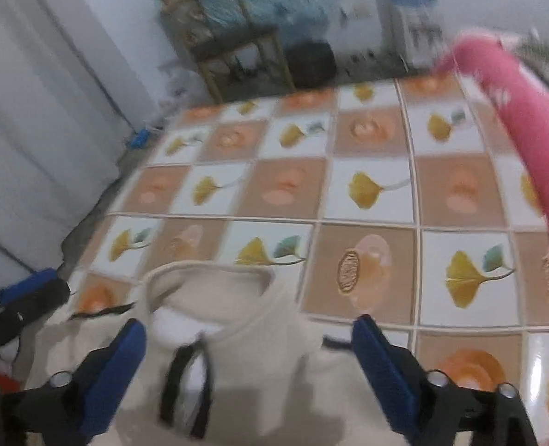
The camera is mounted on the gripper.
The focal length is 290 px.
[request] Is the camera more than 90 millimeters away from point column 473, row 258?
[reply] yes
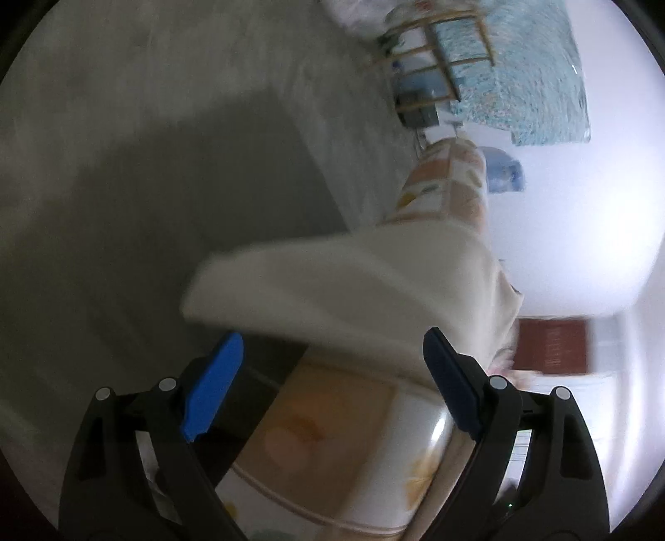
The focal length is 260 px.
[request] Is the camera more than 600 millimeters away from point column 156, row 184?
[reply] no
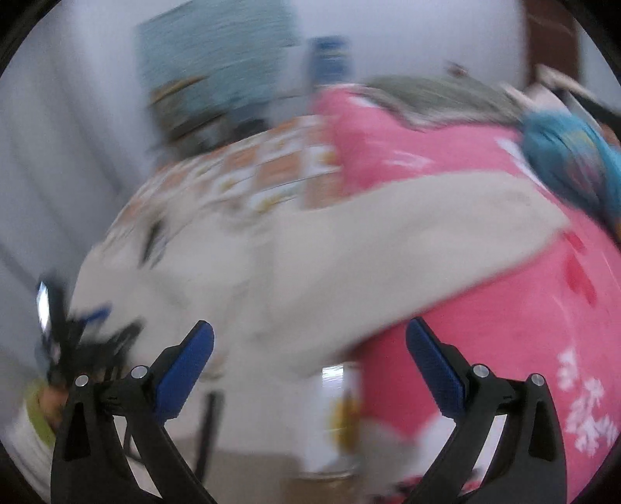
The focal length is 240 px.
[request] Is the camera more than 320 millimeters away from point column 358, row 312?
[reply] no
